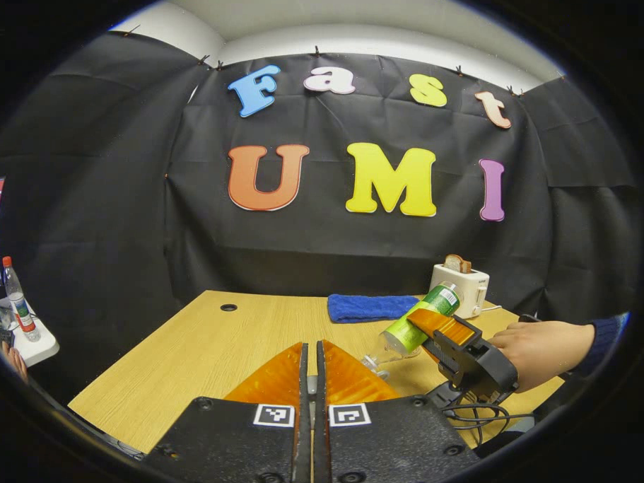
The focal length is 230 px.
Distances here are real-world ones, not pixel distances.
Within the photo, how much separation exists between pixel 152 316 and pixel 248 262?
18.33 inches

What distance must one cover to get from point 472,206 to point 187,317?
1045mm

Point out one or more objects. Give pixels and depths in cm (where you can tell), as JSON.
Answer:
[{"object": "folded blue cloth", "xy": [370, 307], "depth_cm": 62.1}, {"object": "white toaster", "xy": [462, 286]}, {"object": "bottle", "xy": [402, 336]}, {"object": "wooden table", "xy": [197, 353], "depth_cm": 35.2}]

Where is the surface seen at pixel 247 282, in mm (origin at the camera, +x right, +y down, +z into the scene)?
(-271, 170, 783)

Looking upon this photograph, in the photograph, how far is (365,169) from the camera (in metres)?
0.76

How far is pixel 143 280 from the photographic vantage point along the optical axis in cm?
62.2

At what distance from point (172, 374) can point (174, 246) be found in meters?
0.64

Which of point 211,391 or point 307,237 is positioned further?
point 307,237

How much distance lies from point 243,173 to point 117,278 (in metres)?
0.63

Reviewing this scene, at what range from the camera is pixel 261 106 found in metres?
0.79

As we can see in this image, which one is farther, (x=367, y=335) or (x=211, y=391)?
(x=367, y=335)

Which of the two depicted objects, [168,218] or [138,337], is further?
[168,218]

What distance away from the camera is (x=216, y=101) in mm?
776

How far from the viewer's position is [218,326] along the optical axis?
0.49 meters

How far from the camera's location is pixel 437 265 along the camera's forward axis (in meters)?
0.71

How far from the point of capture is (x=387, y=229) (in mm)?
758

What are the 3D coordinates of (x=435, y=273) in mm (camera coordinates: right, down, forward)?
(388, 118, 693)

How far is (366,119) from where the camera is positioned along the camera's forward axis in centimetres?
75.9
